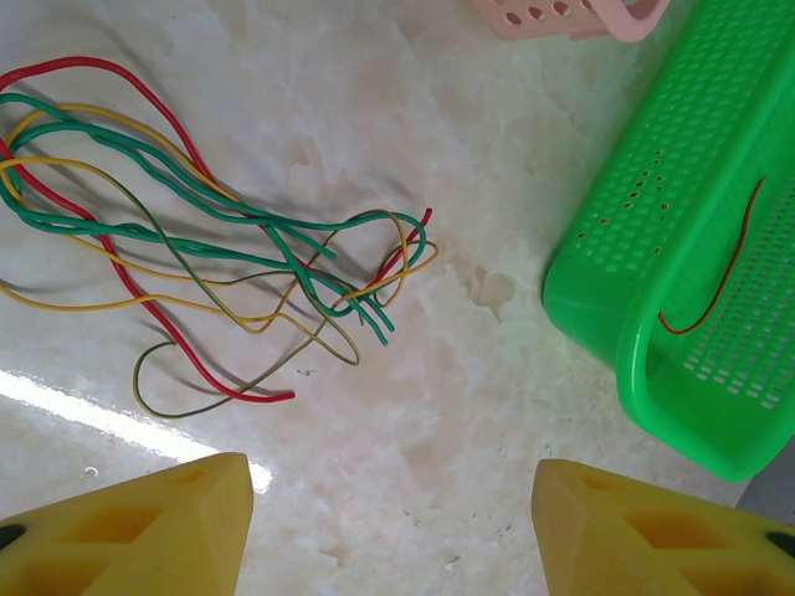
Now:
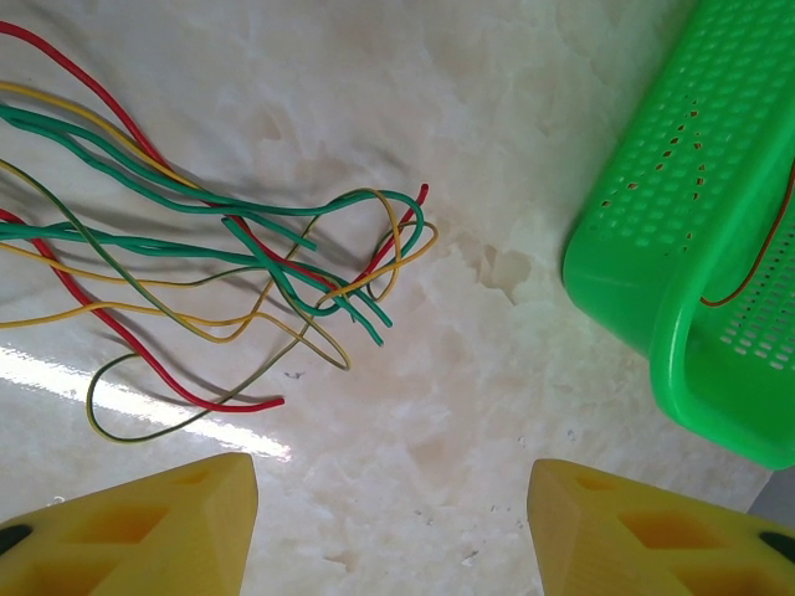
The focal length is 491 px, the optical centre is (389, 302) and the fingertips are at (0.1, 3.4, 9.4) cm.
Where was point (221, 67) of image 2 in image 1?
[265, 103]
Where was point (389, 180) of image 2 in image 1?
[397, 205]
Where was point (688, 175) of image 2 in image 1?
[651, 213]
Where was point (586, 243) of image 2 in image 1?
[564, 270]
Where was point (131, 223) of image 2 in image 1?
[181, 227]
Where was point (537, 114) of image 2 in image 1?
[524, 157]
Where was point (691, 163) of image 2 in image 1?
[653, 202]
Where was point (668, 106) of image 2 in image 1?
[635, 155]
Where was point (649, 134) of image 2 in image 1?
[618, 178]
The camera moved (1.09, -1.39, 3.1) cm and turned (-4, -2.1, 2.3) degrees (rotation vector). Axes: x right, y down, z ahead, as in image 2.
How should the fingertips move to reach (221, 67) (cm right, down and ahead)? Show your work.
Same point in image 1: (265, 103)
Lens distortion: small
Without the rotation = (265, 103) rotated by (4, 2.1, -2.3) degrees = (272, 69)
Shift in x = 272 - 221 = 51 px
Pixels from centre = 272 - 389 = -117 px
Depth = (focal length * move right - pixels from centre * move ahead) / shift = (491 * 1.09 - (-117) * 3.1) / 51 = (535.19 - (-362.7)) / 51 = 897.89 / 51 = 17.6 cm
Right of the camera = (x - centre x) * depth / focal length = (221 - 389) * 17.6 / 491 = -6.0 cm
Down from the camera = (y - centre y) * depth / focal length = (67 - 302) * 17.6 / 491 = -8.4 cm
From the fingertips = (right, down, depth) - fingertips = (-6.0, -8.4, 17.6) - (0.1, 3.4, 9.4) = (-6.1, -11.8, 8.2) cm
Between the fingers? no
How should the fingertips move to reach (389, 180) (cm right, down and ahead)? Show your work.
Same point in image 1: (397, 205)
Lens distortion: small
Without the rotation = (397, 205) rotated by (4, 2.1, -2.3) degrees = (411, 168)
Shift in x = 411 - 389 = 22 px
Pixels from centre = 411 - 389 = 22 px
Depth = (focal length * move right - pixels from centre * move ahead) / shift = (491 * 1.09 - 22 * 3.1) / 22 = (535.19 - 68.2) / 22 = 466.99 / 22 = 21.2 cm
Right of the camera = (x - centre x) * depth / focal length = (389 - 389) * 21.2 / 491 = 0.0 cm
Down from the camera = (y - centre y) * depth / focal length = (180 - 302) * 21.2 / 491 = -5.3 cm
From the fingertips = (right, down, depth) - fingertips = (0.0, -5.3, 21.2) - (0.1, 3.4, 9.4) = (-0.1, -8.7, 11.8) cm
Between the fingers? no
